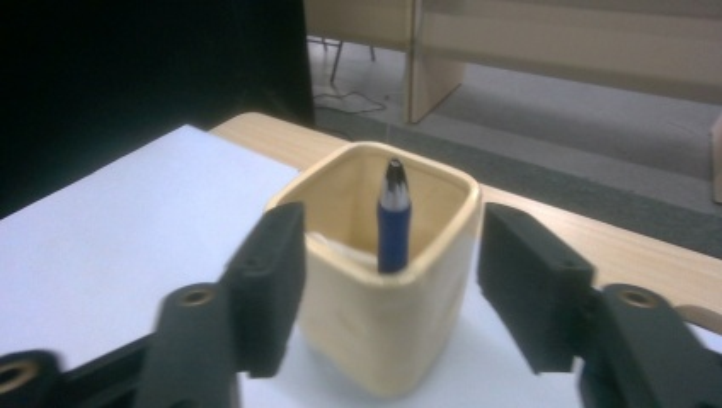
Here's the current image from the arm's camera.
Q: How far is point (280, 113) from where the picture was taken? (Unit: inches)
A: About 55.5 in from the camera.
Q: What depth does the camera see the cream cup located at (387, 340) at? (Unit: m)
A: Close to 0.165 m.
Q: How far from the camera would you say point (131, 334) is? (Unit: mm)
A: I'd estimate 252 mm.
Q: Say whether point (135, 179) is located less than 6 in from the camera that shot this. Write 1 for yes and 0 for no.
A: 0
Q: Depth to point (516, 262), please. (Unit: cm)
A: 8.1 cm or so.
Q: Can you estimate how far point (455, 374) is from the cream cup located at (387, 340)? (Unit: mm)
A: I get 83 mm.
